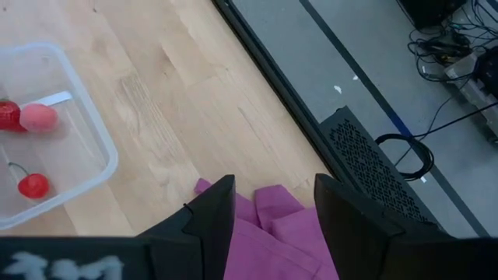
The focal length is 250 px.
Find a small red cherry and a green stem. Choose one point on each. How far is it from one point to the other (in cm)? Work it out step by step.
Small red cherry: pixel (33, 186), depth ~ 24.8 cm
Green stem: pixel (11, 163), depth ~ 26.6 cm
Gap across the image ~ 4.5 cm
Depth gap = 26.6 - 24.8 = 1.8 cm
Distance = sqrt(gap across the image**2 + depth gap**2) = sqrt(4.5**2 + 1.8**2) = 4.8 cm
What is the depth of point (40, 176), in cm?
25.5
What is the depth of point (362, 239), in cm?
6.8
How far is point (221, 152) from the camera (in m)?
0.329
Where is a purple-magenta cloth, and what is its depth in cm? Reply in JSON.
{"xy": [278, 251], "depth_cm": 27.1}
